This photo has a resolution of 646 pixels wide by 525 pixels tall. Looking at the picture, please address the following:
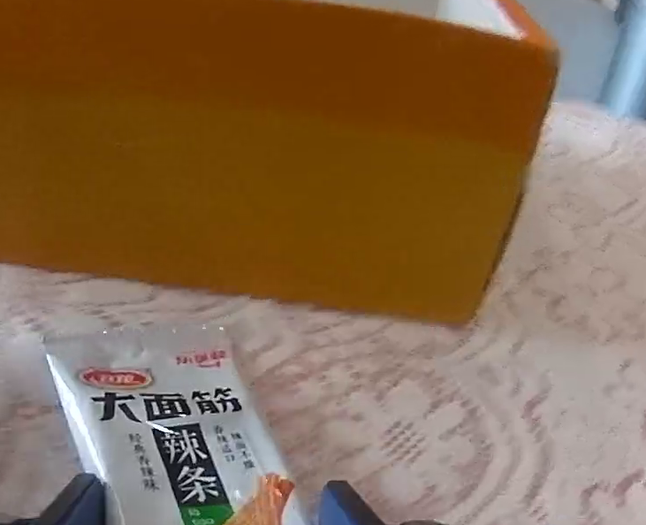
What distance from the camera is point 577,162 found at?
410 mm

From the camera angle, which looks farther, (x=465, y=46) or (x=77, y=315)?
(x=77, y=315)

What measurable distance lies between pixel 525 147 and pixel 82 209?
0.509 feet

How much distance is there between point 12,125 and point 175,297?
0.289ft

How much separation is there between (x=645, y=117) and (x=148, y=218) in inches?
59.23

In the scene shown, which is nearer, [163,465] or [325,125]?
[163,465]

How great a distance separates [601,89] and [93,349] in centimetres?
167.2

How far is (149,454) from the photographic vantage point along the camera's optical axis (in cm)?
13.6

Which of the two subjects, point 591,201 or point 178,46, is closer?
point 178,46

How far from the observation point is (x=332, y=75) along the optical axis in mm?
196

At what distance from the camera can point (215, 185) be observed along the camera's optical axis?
0.222 m

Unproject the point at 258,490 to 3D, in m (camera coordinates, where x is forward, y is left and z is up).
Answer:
(0.133, 0.013, -0.048)

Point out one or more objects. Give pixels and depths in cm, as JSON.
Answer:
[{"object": "white spicy-strip snack packet", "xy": [189, 484], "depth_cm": 13.2}]

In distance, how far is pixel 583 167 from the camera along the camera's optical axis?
1.332 feet

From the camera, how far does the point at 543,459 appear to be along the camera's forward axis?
8.47 inches

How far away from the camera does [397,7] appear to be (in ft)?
1.246

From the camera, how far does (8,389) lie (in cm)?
20.0

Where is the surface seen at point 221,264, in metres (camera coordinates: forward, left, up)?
(0.243, 0.037, -0.001)
